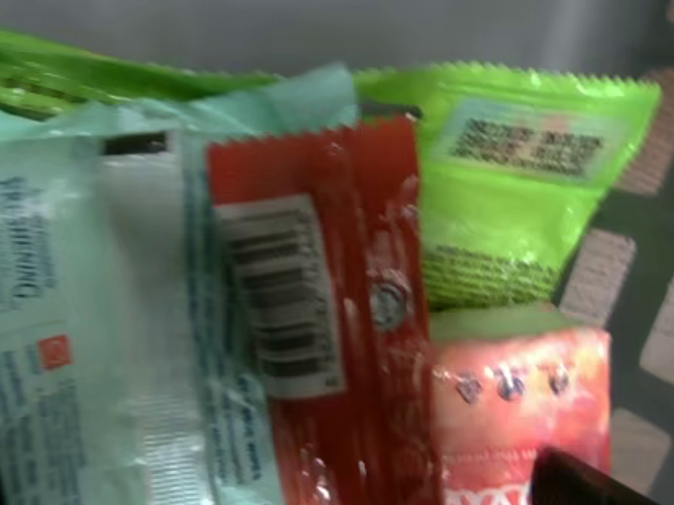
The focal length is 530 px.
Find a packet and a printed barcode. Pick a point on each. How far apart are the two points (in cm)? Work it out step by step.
Packet: at (315, 193), depth ≈ 7.8 cm
Printed barcode: at (271, 228), depth ≈ 7.9 cm
Offset across the image ≈ 0.8 cm
Depth offset = 7.9 − 7.8 = 0.1 cm
Straight-line distance = √(offset across the image² + depth offset²) = √(0.8² + 0.1²) = 0.8 cm
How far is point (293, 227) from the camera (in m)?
0.079
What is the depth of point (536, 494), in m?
0.094
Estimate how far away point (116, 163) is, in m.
0.083
